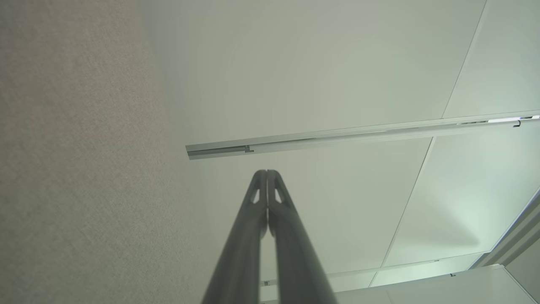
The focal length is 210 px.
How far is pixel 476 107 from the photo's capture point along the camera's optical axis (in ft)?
2.341

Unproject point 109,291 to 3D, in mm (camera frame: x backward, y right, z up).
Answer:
(-176, -143, -115)

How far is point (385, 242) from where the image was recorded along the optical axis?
1.120 m

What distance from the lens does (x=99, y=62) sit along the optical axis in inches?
7.49

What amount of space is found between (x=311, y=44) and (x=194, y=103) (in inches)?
15.96

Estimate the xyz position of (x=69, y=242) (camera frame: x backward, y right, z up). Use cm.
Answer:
(-14.5, -14.8, -6.0)

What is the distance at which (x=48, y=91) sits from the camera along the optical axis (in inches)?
5.43

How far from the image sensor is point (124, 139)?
216mm

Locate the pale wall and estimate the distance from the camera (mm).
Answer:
(337,63), 642 mm

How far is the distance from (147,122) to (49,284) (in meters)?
0.194

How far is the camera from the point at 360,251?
114.1 cm

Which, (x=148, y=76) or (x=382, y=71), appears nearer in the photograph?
(x=148, y=76)

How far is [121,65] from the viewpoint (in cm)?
22.4

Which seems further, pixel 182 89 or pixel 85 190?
pixel 182 89

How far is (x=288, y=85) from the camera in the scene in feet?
2.187

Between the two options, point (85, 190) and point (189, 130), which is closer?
point (85, 190)

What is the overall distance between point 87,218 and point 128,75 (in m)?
0.166

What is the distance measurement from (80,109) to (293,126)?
0.636 m
